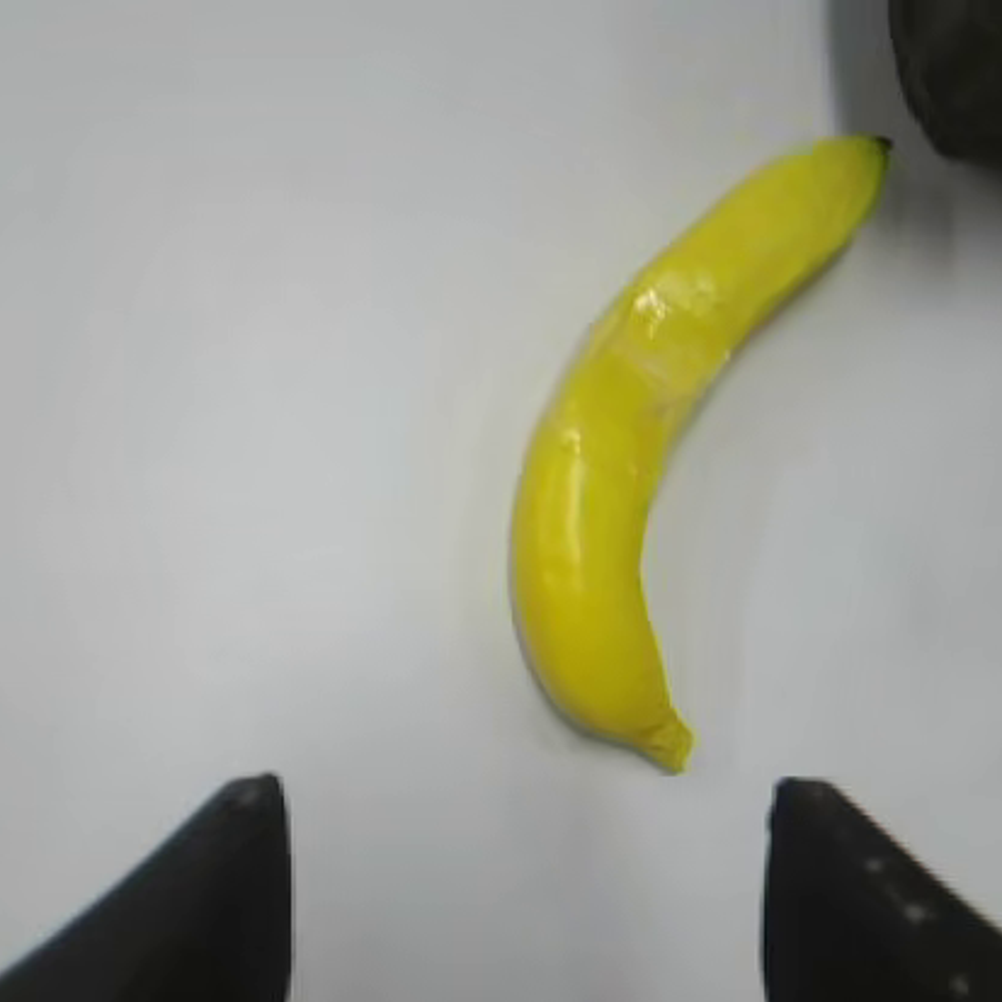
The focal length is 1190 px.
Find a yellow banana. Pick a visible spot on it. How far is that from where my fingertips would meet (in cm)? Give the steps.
Where the fingertips would meet: at (531, 869), depth ≈ 12.0 cm
Yellow banana: at (661, 437), depth ≈ 29.3 cm
Forward = object depth - fingertip depth = 29.3 - 12.0 = 17.3 cm
Right of the fingertips ≈ 3.5 cm
Down from the fingertips ≈ -5.9 cm
Total distance = sqrt(forward^2 + right^2 + down^2) = sqrt(17.3^2 + 3.5^2 + (-5.9)^2) = 18.6 cm
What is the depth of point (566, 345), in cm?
32.8
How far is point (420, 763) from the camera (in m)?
0.306
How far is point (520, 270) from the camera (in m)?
0.330
